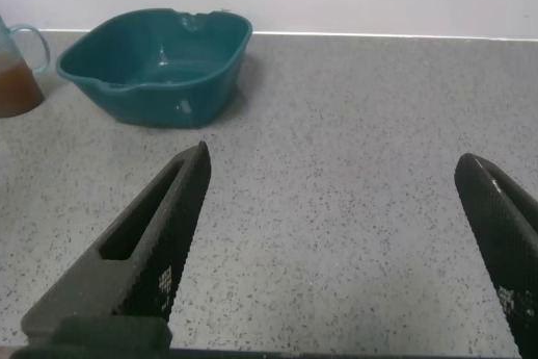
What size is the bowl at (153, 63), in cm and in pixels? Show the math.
Real size ≈ 20.4 cm
Edges: (56, 63), (238, 71)
Apparent size = √((238 - 56)² + (71 - 63)²) = 182 px
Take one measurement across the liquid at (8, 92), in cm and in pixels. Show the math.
Real size ≈ 7.8 cm
Edges: (8, 55), (8, 117)
Apparent size = 117 - 55 = 62 px
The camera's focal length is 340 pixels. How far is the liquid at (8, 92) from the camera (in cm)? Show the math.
Distance = focal length × real size / apparent size = 340 × 7.8 / 62 = 42.8 cm
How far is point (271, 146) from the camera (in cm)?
40.0
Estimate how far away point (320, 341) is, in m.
0.245
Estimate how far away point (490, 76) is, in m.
0.516
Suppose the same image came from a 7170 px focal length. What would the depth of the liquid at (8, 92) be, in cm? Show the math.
Distance = focal length × real size / apparent size = 7170 × 7.8 / 62 = 902.0 cm
